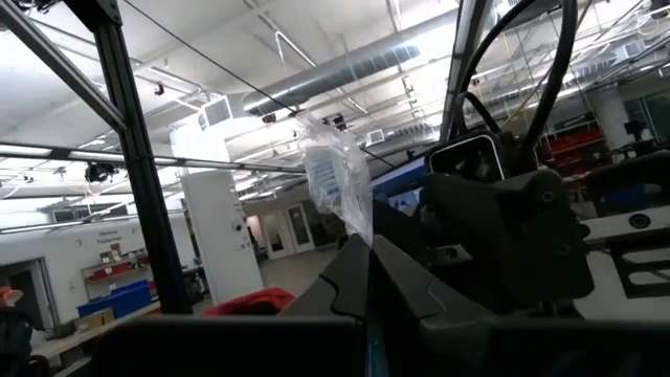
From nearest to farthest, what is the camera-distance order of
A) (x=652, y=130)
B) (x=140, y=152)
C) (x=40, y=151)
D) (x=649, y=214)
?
(x=649, y=214), (x=140, y=152), (x=40, y=151), (x=652, y=130)

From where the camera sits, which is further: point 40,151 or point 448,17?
point 448,17

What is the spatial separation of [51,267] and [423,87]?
5.86 m

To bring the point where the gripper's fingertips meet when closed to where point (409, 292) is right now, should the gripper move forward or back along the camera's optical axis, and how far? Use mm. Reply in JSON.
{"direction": "back", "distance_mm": 42}

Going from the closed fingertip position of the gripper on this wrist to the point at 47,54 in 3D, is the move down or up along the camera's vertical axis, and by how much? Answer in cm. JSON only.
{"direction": "up", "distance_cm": 20.2}

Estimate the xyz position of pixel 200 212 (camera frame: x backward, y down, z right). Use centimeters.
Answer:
(-434.6, 29.1, -172.9)

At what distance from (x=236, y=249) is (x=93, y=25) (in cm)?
420.8

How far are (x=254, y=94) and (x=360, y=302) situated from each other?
399.4 centimetres

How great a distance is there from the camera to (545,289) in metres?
0.14

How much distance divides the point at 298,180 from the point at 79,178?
122.42 inches

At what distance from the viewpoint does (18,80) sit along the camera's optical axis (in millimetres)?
2841

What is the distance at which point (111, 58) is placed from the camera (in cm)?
54.9

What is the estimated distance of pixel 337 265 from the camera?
8.1 cm

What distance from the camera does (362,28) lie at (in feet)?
11.35

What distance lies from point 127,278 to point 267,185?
2.52 meters

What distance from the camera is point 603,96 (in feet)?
16.46

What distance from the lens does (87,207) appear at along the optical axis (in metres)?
4.96

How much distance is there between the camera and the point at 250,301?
1.72 meters

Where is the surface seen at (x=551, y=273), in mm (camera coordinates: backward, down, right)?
(-144, 36, 92)

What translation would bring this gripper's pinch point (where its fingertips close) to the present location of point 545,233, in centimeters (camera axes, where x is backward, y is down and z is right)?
(-4.1, 0.1, 8.3)

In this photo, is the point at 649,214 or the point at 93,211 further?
the point at 93,211

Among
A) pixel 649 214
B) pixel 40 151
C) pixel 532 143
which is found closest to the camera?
pixel 649 214

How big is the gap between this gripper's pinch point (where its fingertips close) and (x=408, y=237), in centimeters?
7.2

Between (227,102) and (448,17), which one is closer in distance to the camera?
(448,17)

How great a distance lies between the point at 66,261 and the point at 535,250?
607.1 cm

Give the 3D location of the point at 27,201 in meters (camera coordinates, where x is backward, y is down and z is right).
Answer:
(-4.603, 0.168, -4.207)

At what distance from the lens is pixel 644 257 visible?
5.80 inches
